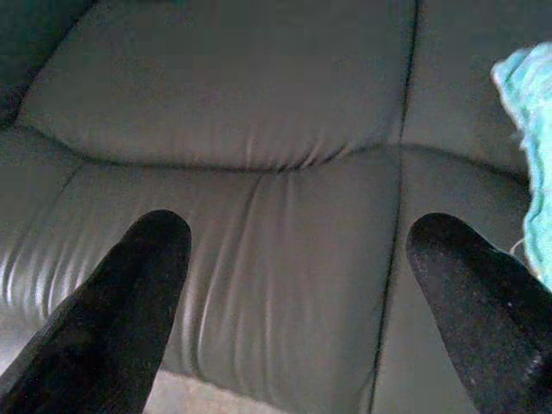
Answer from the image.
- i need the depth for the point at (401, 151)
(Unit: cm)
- The point at (401, 151) is at a depth of 34.2 cm.
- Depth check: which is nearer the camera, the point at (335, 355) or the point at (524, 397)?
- In the comparison between the point at (335, 355) and the point at (524, 397), the closer to the camera is the point at (524, 397).
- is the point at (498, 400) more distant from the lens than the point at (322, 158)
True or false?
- false
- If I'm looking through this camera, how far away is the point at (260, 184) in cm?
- Measured from the camera, the point at (260, 184) is 35.7 cm away.
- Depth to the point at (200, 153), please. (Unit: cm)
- From the lens, the point at (200, 153) is about 39.2 cm away.
